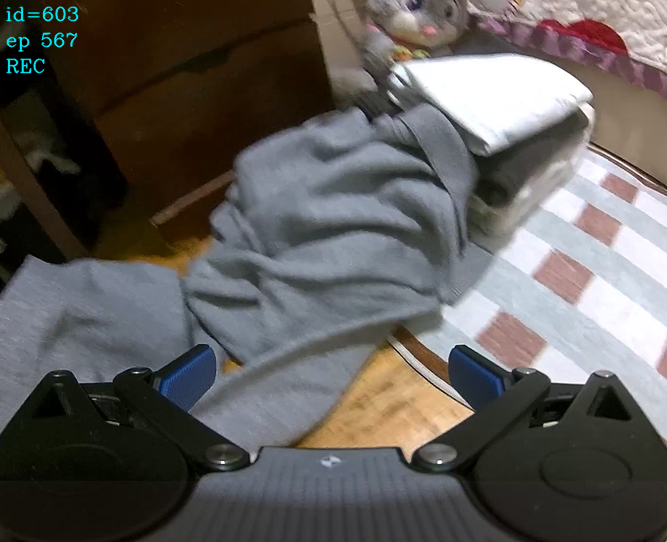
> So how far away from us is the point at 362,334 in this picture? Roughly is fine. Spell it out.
fourteen inches
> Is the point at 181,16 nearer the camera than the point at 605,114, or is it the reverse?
the point at 181,16
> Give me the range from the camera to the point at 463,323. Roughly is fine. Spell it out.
fifteen inches
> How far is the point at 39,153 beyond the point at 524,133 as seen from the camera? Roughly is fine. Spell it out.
four inches
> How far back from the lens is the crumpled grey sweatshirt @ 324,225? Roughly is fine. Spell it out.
fourteen inches
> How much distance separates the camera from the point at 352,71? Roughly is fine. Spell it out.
twenty-three inches
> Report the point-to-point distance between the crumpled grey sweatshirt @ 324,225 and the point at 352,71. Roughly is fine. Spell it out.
fifteen inches
